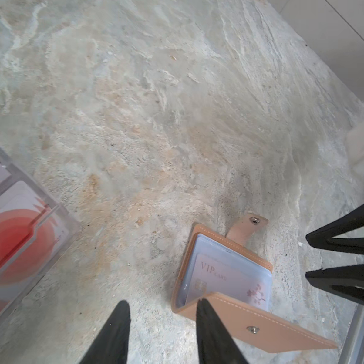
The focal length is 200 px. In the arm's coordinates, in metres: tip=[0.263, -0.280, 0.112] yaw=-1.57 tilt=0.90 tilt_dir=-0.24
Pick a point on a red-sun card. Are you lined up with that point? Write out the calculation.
Red-sun card: at (8, 246)
Spot straight below the gripper: (132, 295)
Error right in the image ≈ -0.094 m
Error up in the image ≈ 0.032 m
Image right, in the arm's axes = (cos(yaw), sin(yaw)) = (cos(-1.57), sin(-1.57)) = (0.001, -1.000)
Image up, in the arm's axes = (-sin(yaw), cos(yaw)) = (1.000, 0.001)
Move = error right · image right + error up · image up = -0.094 · (0.001, -1.000) + 0.032 · (1.000, 0.001) = (0.032, 0.094) m
Goal = tip + move = (0.263, -0.280) + (0.032, 0.094) = (0.295, -0.186) m
Length of the move = √(0.032² + 0.094²) = 0.099 m
Lined up (within 0.02 m)? 0.099 ≥ 0.02, so no
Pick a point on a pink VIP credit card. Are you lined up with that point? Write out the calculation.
Pink VIP credit card: at (227, 278)
Spot straight below the gripper: (132, 295)
Error right in the image ≈ 0.095 m
Error up in the image ≈ 0.013 m
Image right, in the arm's axes = (cos(yaw), sin(yaw)) = (cos(-1.57), sin(-1.57)) = (0.001, -1.000)
Image up, in the arm's axes = (-sin(yaw), cos(yaw)) = (1.000, 0.001)
Move = error right · image right + error up · image up = 0.095 · (0.001, -1.000) + 0.013 · (1.000, 0.001) = (0.013, -0.095) m
Goal = tip + move = (0.263, -0.280) + (0.013, -0.095) = (0.276, -0.375) m
Length of the move = √(0.013² + (-0.095)²) = 0.096 m
Lined up (within 0.02 m)? 0.096 ≥ 0.02, so no
